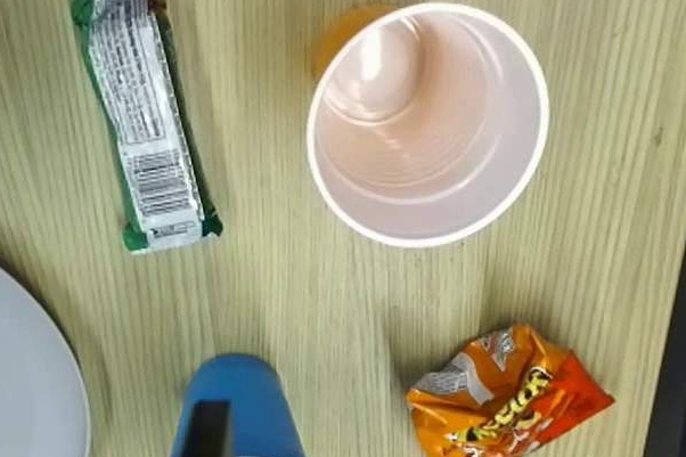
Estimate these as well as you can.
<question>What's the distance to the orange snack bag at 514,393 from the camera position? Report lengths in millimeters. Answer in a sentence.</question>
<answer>Relative to the camera, the orange snack bag at 514,393 sits at a depth of 472 millimeters.</answer>
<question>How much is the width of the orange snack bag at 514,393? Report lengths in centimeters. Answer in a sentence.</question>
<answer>Edge to edge, the orange snack bag at 514,393 spans 10.6 centimeters.</answer>
